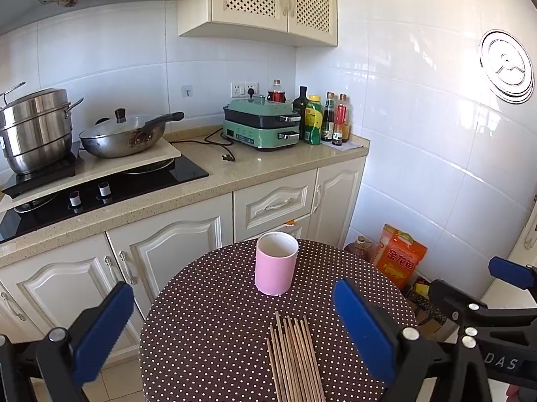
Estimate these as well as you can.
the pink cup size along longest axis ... 13 cm.
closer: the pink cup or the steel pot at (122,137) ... The pink cup.
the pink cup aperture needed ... 7 cm.
